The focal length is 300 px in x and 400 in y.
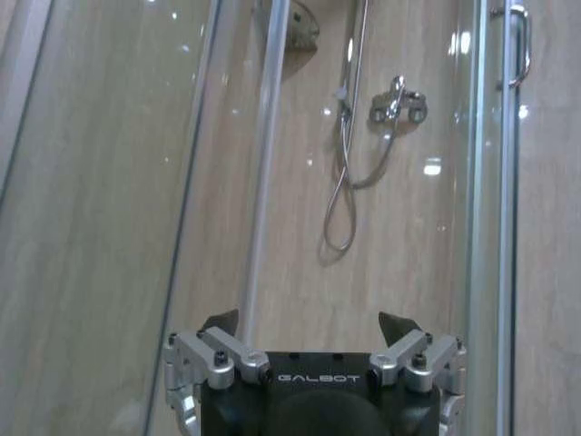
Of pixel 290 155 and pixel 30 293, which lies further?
pixel 290 155

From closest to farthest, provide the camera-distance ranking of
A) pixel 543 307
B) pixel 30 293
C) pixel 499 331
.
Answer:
pixel 30 293, pixel 499 331, pixel 543 307

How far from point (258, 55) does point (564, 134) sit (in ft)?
3.584

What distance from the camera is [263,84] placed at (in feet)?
1.578

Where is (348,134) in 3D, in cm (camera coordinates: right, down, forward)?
(22.0, -27.1, 123.5)

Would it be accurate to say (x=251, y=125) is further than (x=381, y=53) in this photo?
No

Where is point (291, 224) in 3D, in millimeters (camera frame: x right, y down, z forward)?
(-14, 9, 1232)

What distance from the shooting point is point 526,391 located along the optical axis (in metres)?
0.899

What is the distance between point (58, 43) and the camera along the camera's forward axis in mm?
586

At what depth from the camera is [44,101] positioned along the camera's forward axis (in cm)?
56.9

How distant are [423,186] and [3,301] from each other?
3.858 ft

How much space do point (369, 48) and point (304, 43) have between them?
29.3 centimetres

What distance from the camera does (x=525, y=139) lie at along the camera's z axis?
1.028 metres

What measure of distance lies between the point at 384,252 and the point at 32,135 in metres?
1.013

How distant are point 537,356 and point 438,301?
29.3cm

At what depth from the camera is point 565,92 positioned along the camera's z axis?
3.343 feet

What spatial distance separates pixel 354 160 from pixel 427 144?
10.90 inches

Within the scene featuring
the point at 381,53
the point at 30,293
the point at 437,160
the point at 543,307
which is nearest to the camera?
the point at 30,293

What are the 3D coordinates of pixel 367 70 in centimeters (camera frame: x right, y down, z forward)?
(30.6, -48.3, 126.1)

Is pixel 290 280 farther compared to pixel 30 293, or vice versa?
pixel 290 280

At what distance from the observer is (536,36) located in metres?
1.052

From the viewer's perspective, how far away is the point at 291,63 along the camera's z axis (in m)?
1.359

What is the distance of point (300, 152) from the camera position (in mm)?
1289
